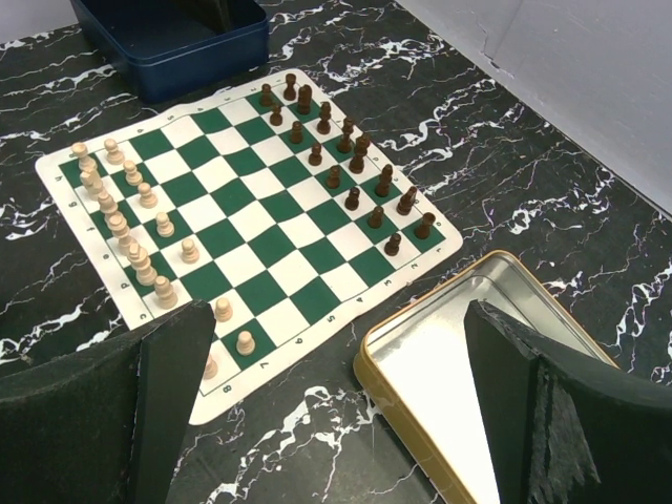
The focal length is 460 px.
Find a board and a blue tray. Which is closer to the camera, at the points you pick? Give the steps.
Board: at (301, 270), depth ≈ 45.5 cm
Blue tray: at (168, 55), depth ≈ 50.3 cm
Compare the depths: 45.5 < 50.3
Answer: board
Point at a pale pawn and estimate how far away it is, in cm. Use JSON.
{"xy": [112, 152], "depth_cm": 48.0}
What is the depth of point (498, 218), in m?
0.537
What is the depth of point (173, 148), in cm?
50.7
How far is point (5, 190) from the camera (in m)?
0.449
